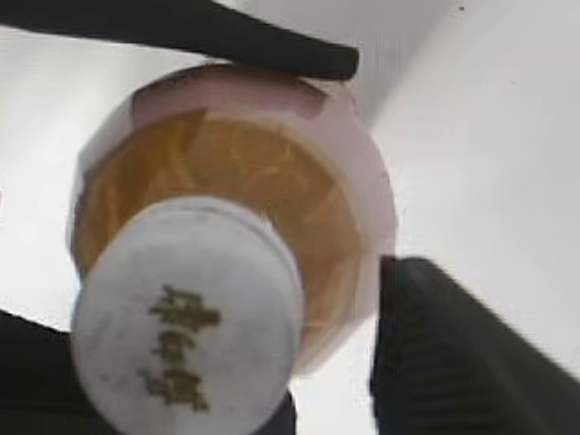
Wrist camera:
What distance lies between the cap at column 187, row 323 and the tips of the gripper in centimetres? Reply in plain English.
Answer:
Distance from the fingertips to the cap at column 187, row 323: 1.1 centimeters.
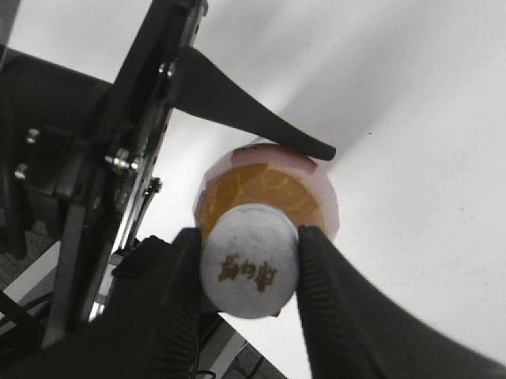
What distance lies between the cap at column 248, row 269 and the tips of the gripper in centimetres? Reply in plain English.
Answer:
Distance from the fingertips to the cap at column 248, row 269: 1.4 centimeters.
